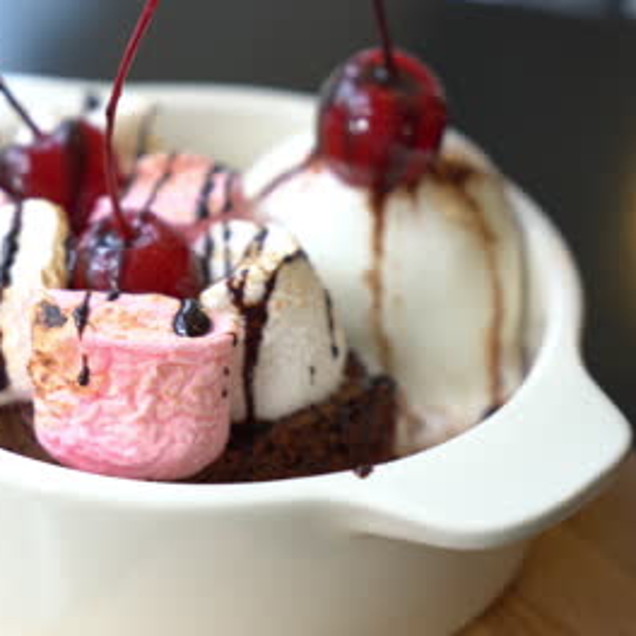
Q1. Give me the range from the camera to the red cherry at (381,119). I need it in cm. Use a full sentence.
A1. Seen from the camera, the red cherry at (381,119) lies at a depth of 30.5 cm.

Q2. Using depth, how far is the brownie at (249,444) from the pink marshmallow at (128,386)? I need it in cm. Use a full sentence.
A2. The real-world distance between the brownie at (249,444) and the pink marshmallow at (128,386) is approximately 3.1 cm.

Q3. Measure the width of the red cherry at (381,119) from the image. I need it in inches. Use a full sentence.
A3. A grasp on the red cherry at (381,119) requires a jaw opening of about 0.8 in.

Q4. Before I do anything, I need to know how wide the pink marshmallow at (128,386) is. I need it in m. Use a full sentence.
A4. The width across the pink marshmallow at (128,386) works out to 0.029 m.

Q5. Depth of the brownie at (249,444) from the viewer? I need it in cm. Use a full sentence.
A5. The brownie at (249,444) appears at a camera distance of 29.4 cm.

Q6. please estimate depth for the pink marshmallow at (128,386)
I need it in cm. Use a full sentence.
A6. The pink marshmallow at (128,386) has a depth from the camera of 27.1 cm.

